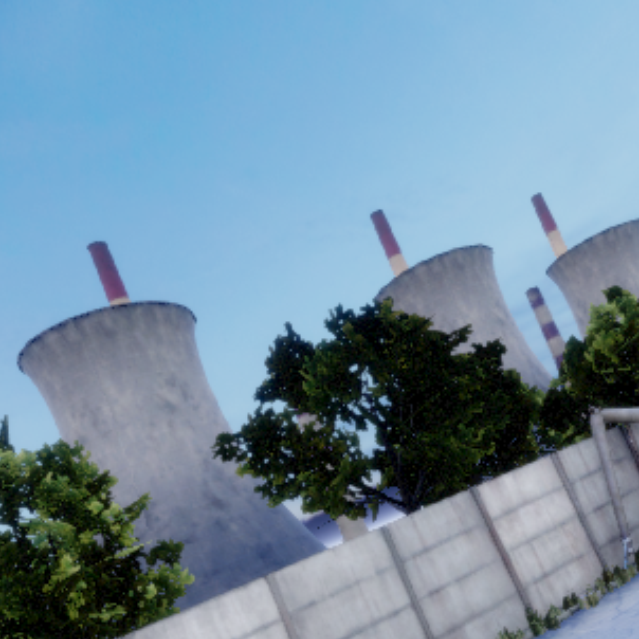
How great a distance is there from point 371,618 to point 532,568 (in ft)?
15.5

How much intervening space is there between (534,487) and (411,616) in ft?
16.9

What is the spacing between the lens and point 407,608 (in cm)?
1413

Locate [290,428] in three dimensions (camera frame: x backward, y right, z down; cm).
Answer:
(-1870, -73, 315)

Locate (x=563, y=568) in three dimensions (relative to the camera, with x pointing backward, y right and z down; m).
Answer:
(-16.07, 6.35, 6.48)

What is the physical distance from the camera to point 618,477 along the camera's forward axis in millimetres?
18049

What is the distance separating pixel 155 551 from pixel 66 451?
3.32 meters

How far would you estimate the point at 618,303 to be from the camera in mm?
39672

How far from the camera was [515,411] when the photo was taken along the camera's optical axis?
21.9 m

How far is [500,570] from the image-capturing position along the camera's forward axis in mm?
15448

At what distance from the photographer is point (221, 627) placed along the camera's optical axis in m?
12.7

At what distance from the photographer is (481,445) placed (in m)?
19.5

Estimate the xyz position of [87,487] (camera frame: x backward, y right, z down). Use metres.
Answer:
(-14.85, -4.90, 3.75)

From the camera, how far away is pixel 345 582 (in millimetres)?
13942

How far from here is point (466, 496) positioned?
16.2 m

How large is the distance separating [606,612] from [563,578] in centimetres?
246

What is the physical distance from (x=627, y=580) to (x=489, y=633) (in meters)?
3.95
